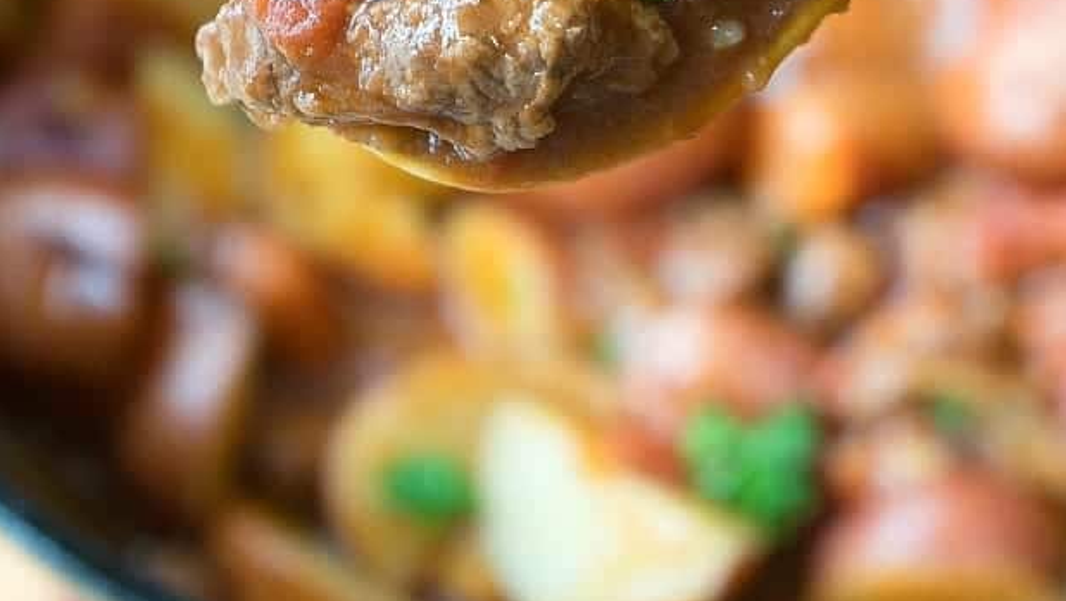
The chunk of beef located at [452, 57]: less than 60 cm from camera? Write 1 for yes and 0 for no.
1
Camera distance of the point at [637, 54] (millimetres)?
About 325 mm
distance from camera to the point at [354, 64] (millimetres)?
About 324 mm
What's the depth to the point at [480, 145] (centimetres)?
About 32.4 cm
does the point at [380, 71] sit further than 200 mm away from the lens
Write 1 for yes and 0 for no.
1
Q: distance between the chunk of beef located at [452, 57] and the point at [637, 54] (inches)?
About 0.9 in
